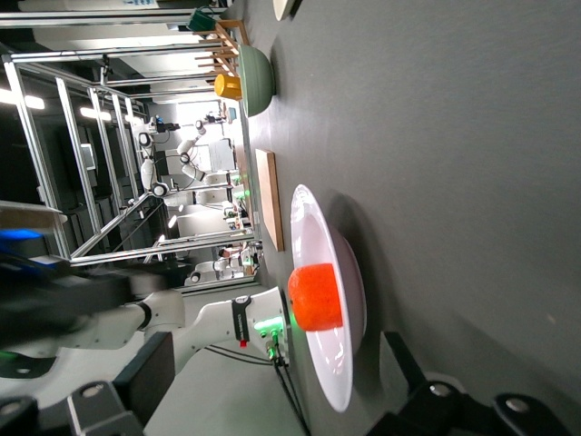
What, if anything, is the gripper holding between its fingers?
Nothing clearly held

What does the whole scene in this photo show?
The photo, turned on its side, shows a grey tabletop with a pale pink dish holding an orange-red object, along with a wooden block and a green bowl. White robot arms and metal frames stand in the background. Dark gripper parts show at the edge of the view.

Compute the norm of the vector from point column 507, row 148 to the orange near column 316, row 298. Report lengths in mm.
225 mm

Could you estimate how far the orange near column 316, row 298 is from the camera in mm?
323 mm

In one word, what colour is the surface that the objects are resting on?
Grey

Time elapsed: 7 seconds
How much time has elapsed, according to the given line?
The elapsed time is 7 seconds.

